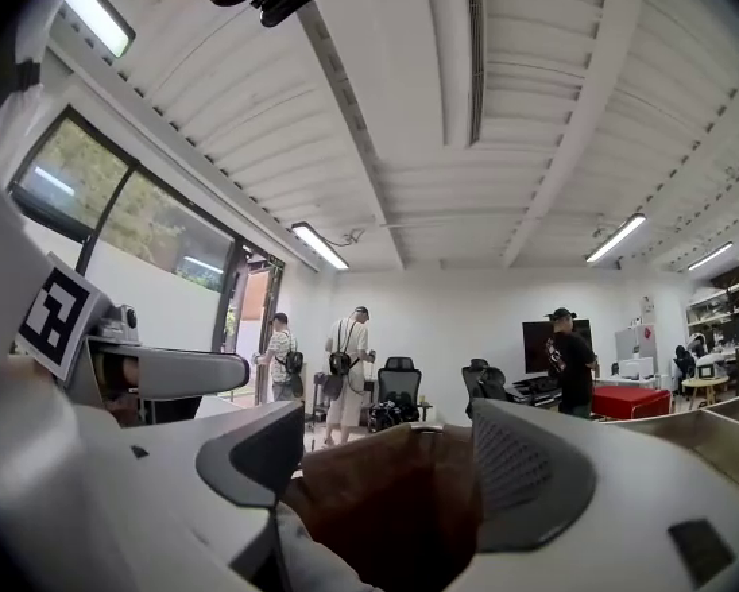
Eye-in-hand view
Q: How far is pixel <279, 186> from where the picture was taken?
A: 206.3 centimetres
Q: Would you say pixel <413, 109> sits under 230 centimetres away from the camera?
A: Yes
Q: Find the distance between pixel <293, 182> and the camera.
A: 200.2 centimetres
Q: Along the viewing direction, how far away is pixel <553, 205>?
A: 172.6 centimetres
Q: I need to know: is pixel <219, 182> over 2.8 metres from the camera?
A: No
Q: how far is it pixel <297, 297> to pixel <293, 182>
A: 194.5 centimetres
